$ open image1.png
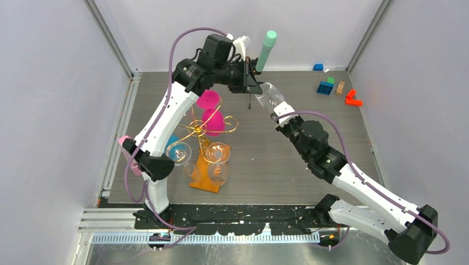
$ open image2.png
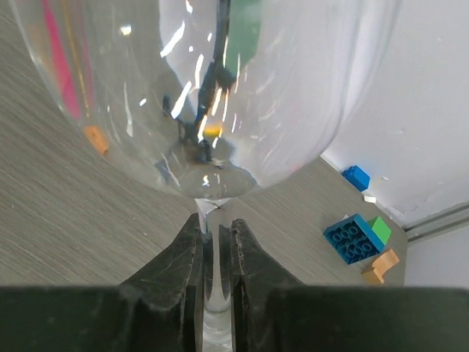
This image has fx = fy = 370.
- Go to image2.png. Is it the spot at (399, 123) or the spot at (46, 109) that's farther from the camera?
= spot at (399, 123)
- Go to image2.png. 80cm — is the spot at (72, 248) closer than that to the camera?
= yes
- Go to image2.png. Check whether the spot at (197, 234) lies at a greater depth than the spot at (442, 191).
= no
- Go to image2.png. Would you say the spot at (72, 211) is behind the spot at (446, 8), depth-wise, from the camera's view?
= no
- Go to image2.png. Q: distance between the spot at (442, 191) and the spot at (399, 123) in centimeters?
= 16.3
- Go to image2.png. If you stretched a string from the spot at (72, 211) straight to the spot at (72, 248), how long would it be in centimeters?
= 4.0
